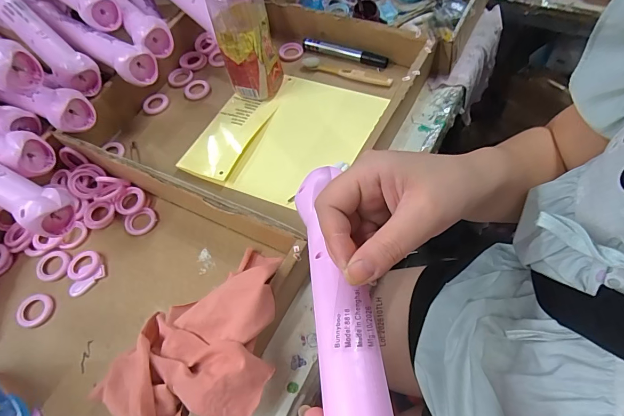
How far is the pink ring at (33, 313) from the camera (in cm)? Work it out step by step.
Opposite edges: (16, 311), (54, 311)
Real size across the view ≈ 4.1 cm
Apparent size = 54 − 16 = 38 px
Focal length ≈ 360 px
Distance from the camera = focal length × real size / apparent size = 360 × 4.1 / 38 = 38.8 cm
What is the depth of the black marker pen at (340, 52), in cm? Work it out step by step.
Opposite edges: (302, 43), (388, 64)
Real size across the view ≈ 13.3 cm
Apparent size = √((388 − 302)² + (64 − 43)²) = 89 px
Distance from the camera = focal length × real size / apparent size = 360 × 13.3 / 89 = 53.8 cm
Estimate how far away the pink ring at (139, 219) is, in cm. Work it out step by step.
Opposite edges: (125, 229), (157, 214)
Real size across the view ≈ 4.3 cm
Apparent size = √((157 − 125)² + (229 − 214)²) = 35 px
Distance from the camera = focal length × real size / apparent size = 360 × 4.3 / 35 = 44.2 cm
